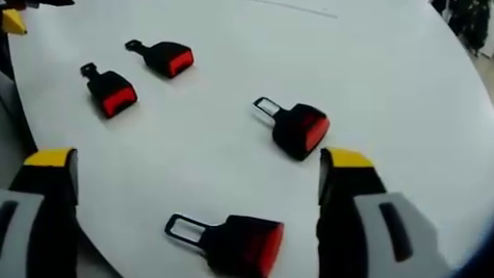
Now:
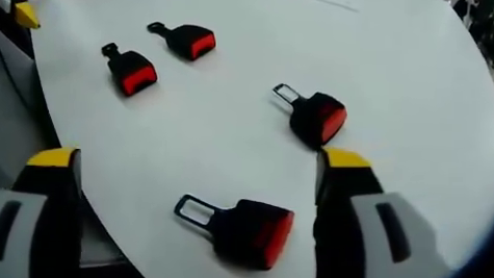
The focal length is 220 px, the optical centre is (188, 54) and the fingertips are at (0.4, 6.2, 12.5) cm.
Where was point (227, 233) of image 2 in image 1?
[219, 248]
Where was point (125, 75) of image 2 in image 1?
[105, 96]
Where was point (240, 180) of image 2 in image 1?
[227, 195]
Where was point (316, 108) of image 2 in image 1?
[298, 120]
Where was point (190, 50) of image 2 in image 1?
[169, 67]
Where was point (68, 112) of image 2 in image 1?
[51, 134]
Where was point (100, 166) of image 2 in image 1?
[87, 188]
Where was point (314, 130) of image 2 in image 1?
[297, 142]
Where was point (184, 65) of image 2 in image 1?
[163, 82]
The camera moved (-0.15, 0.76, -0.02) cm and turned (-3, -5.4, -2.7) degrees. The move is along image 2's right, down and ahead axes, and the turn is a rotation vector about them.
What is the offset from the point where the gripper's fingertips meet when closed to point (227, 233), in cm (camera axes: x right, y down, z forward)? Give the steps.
Same point in image 1: (219, 248)
Lens distortion: too large to triangulate
Estimated depth ≈ 11.2 cm
Right of the camera ≈ 2.7 cm
Down from the camera ≈ 12.4 cm
From the fingertips = (right, down, depth) - fingertips = (2.7, 12.4, 11.2) - (0.4, 6.2, 12.5) = (2.3, 6.2, -1.3) cm
Is that point where the fingertips would close? no
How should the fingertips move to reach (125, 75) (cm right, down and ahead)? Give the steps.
Same point in image 1: (105, 96)
Lens distortion: small
Corrected for the turn = (105, 96) rotated by (3, 5.4, 2.7) degrees = (127, 80)
Disparity in y = 80 - 75 = 5 px, too small to triangulate
Estimated depth ≈ 25.9 cm
Right of the camera ≈ -7.7 cm
Down from the camera ≈ 2.6 cm
From the fingertips = (right, down, depth) - fingertips = (-7.7, 2.6, 25.9) - (0.4, 6.2, 12.5) = (-8.1, -3.6, 13.4) cm
Is that point where the fingertips would close? no
